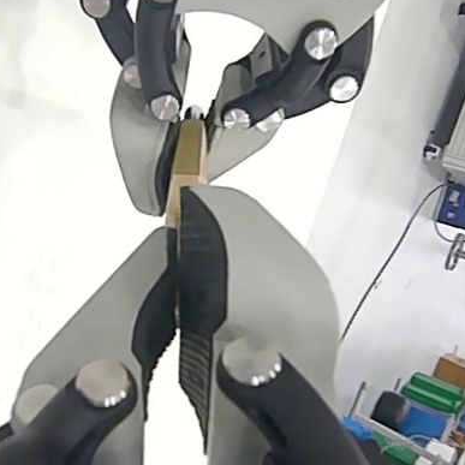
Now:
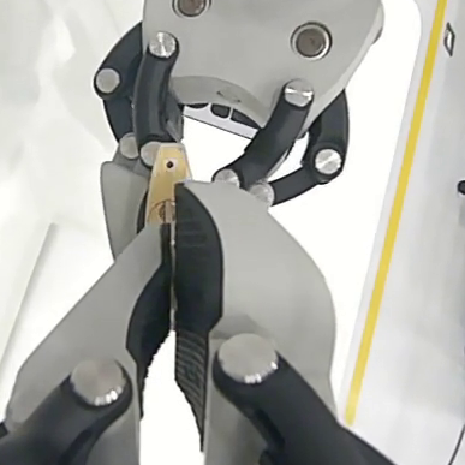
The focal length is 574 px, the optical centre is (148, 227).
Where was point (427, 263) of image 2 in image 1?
[400, 62]
